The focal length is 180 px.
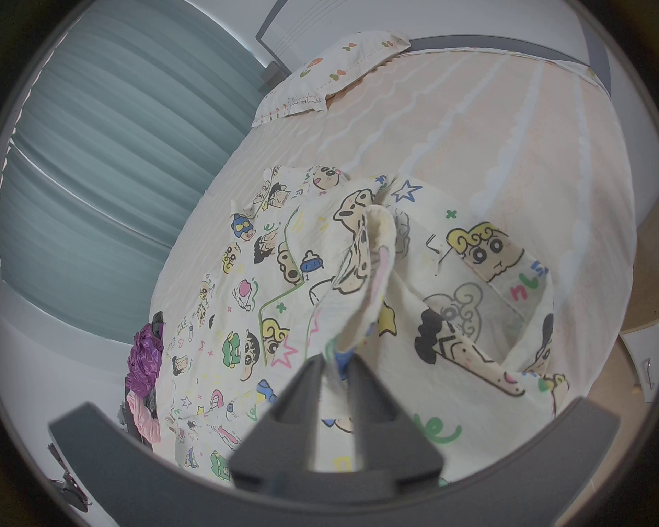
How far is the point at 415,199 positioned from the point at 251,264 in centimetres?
19.7

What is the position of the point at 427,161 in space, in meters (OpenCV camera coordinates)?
(0.091, -0.095, 0.138)

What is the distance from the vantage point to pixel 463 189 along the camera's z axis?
111 millimetres

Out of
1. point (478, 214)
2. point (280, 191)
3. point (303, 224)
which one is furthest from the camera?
point (280, 191)

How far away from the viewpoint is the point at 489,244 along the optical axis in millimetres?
87

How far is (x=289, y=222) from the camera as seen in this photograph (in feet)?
0.526

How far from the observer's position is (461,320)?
8.7 centimetres

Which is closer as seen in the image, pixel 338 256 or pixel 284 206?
pixel 338 256

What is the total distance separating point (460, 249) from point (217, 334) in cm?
29.5

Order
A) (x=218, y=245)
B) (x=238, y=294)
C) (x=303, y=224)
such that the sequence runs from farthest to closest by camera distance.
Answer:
(x=218, y=245) → (x=238, y=294) → (x=303, y=224)

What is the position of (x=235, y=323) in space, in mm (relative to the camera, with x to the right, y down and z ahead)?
(-122, 77, 209)

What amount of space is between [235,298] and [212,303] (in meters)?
0.080

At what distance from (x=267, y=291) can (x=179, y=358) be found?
33.5 centimetres

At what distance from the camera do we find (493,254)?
0.084m

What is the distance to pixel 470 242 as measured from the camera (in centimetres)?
9.6

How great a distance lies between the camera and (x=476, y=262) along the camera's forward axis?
0.091 metres

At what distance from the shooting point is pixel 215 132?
99.4 centimetres

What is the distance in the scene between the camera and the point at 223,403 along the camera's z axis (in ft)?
0.562

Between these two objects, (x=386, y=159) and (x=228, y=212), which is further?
(x=228, y=212)

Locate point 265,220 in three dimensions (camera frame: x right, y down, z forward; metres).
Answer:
(-0.092, -0.063, 0.245)

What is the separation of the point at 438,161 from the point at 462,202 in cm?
5.2

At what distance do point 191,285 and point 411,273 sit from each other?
1.688 feet

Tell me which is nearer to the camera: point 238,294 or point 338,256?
point 338,256
